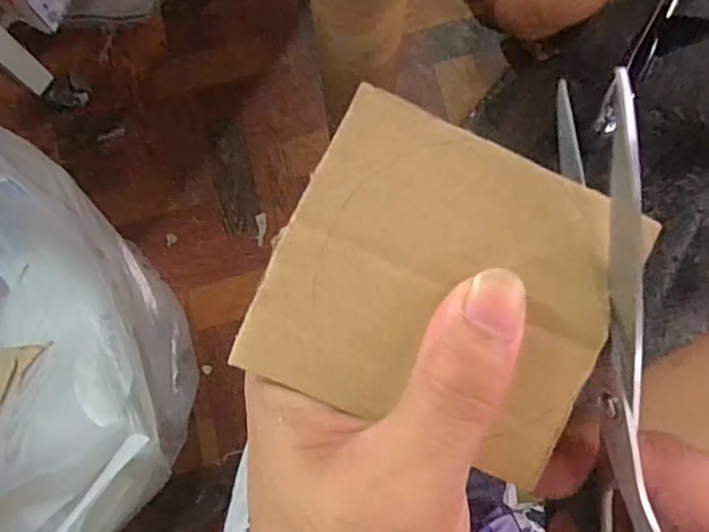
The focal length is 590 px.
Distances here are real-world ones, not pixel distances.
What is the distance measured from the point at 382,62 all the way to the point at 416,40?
0.59 meters

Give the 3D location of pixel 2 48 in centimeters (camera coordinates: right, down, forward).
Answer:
(-51.3, -31.7, 85.9)

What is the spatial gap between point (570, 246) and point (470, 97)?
96.9 cm

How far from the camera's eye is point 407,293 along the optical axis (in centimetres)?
15.0

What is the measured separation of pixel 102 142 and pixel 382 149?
105.2cm

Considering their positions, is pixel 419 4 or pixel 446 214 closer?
pixel 446 214

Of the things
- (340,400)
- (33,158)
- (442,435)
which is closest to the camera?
(442,435)

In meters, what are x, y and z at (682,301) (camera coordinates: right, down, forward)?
(0.542, 0.058, 0.976)

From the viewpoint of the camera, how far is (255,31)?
44.83 inches

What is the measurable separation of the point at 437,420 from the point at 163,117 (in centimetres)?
107.5

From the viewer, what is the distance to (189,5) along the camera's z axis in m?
1.13

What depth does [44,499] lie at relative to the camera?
0.52 metres

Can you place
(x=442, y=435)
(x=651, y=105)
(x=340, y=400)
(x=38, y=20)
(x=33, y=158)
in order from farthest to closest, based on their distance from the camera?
(x=651, y=105), (x=38, y=20), (x=33, y=158), (x=340, y=400), (x=442, y=435)

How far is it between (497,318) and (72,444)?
0.47 metres

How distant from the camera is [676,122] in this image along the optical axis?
1031 mm

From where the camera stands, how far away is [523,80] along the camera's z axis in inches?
41.34

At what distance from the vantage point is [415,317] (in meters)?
0.15

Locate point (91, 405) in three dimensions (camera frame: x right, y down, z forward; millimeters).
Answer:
(-223, 118, 501)

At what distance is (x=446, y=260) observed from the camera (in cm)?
14.8

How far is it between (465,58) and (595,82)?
22.8 centimetres

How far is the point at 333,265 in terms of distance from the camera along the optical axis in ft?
0.49

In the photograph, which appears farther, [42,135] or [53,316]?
[42,135]

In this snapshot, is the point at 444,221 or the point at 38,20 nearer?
the point at 444,221
